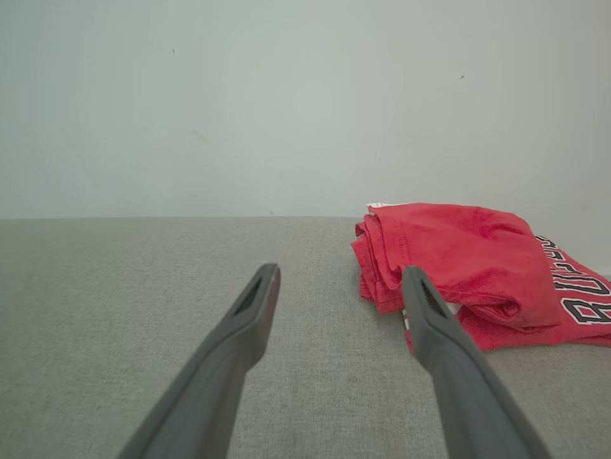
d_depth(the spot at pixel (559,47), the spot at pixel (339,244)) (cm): 15.8
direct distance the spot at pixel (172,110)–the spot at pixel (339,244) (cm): 49.9
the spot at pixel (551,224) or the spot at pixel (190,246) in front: spot at pixel (190,246)
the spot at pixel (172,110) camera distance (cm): 66.3
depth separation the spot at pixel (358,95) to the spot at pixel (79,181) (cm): 14.9
